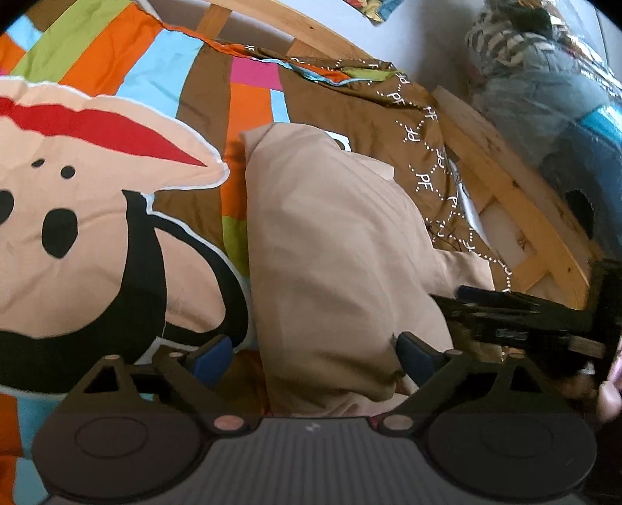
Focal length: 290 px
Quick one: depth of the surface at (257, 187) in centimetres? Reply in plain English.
The surface at (257, 187) sits about 21.8 centimeters away.

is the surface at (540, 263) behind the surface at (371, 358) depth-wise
yes

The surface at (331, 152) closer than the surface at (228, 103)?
yes

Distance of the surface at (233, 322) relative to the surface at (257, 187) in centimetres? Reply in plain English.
Best guess: 10.6 centimeters.

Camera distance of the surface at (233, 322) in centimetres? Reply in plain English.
Close to 18.5 centimeters.

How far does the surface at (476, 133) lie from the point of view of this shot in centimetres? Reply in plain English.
I'd estimate 53.7 centimeters.

